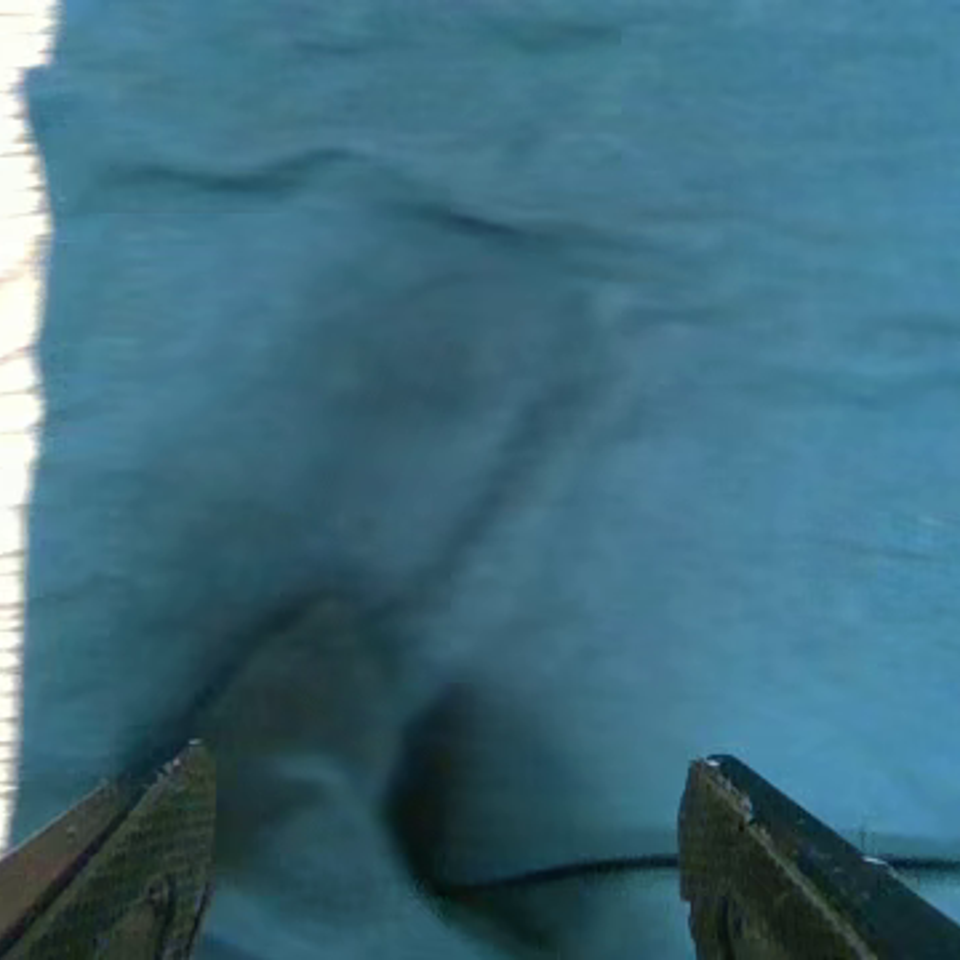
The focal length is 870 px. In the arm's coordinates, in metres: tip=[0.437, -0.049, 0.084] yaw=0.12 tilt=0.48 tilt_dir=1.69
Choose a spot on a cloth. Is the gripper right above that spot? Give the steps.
Cloth: pixel (684, 348)
Where the gripper would land: (447, 649)
Error right in the picture ≈ 0.050 m
Error up in the picture ≈ 0.065 m
Picture right, in the arm's axes = (cos(yaw), sin(yaw)) = (cos(0.12), sin(0.12)) = (0.993, 0.120)
Picture up, in the arm's axes = (-sin(yaw), cos(yaw)) = (-0.120, 0.993)
Move = error right × picture right + error up × picture up = 0.050 × (0.993, 0.120) + 0.065 × (-0.120, 0.993) = (0.042, 0.071) m
Target = tip + move = (0.437, -0.049) + (0.042, 0.071) = (0.479, 0.022) m
Distance to move = √(0.042² + 0.071²) = 0.082 m
Lined up (within 0.02 m)? 0.082 ≥ 0.02, so no
